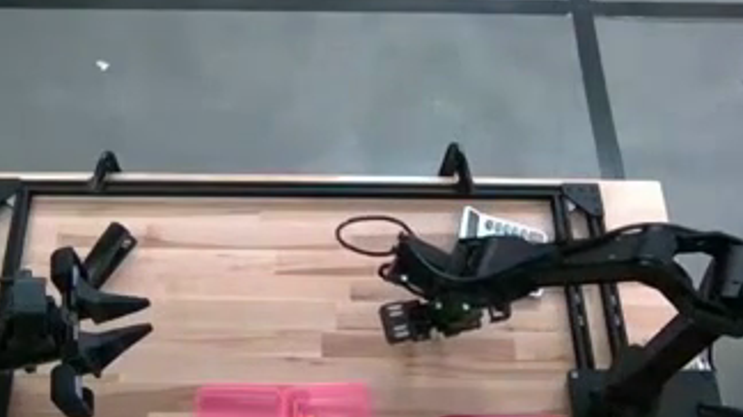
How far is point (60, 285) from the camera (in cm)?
80.5
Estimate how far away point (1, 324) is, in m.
0.766
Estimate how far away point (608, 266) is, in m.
0.731
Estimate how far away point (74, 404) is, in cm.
72.7
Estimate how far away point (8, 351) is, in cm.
75.7
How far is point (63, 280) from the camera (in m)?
0.806
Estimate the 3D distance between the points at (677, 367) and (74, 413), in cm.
66.7
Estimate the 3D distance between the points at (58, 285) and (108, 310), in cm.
6.4
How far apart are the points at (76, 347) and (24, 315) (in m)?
0.064
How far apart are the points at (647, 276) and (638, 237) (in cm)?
4.1
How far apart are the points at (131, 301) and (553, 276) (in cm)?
45.3
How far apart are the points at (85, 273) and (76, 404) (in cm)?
18.2
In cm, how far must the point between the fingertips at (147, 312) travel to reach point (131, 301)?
2.1
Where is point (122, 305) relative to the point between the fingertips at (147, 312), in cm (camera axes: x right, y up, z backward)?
-2.9, 0.7, -0.8
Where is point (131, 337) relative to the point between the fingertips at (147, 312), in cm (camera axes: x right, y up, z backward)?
-1.6, -2.7, 0.8
